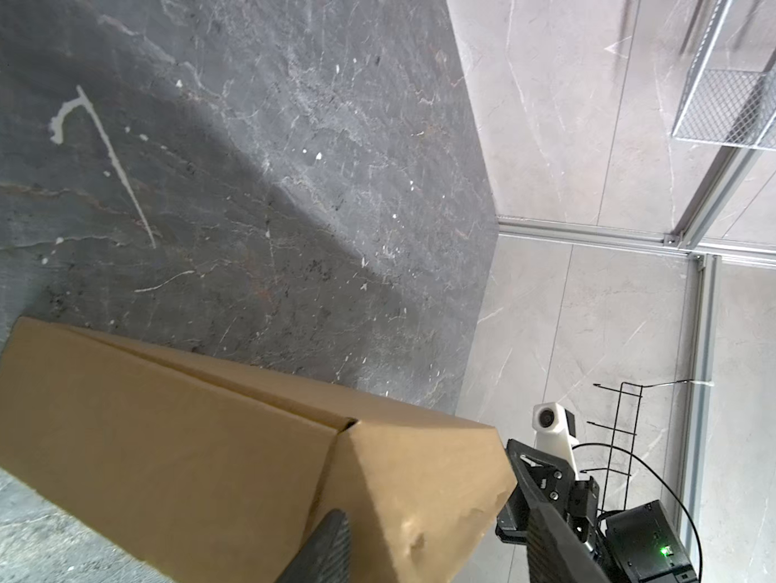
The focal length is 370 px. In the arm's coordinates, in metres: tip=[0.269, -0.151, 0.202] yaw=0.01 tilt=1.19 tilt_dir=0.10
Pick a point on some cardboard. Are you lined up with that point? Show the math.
Cardboard: at (202, 456)
Going straight down, the gripper lands at: (383, 514)
Error right in the picture ≈ -0.006 m
Error up in the picture ≈ 0.004 m
Picture right, in the arm's axes = (cos(yaw), sin(yaw)) = (cos(0.01), sin(0.01)) = (1.000, 0.010)
Picture up, in the arm's axes = (-sin(yaw), cos(yaw)) = (-0.010, 1.000)
Move = error right × picture right + error up × picture up = -0.006 × (1.000, 0.010) + 0.004 × (-0.010, 1.000) = (-0.006, 0.004) m
New position = tip + move = (0.269, -0.151) + (-0.006, 0.004) = (0.263, -0.147) m
Length of the move = √((-0.006)² + 0.004²) = 0.007 m
Lined up (within 0.02 m)? 0.007 < 0.02, so yes
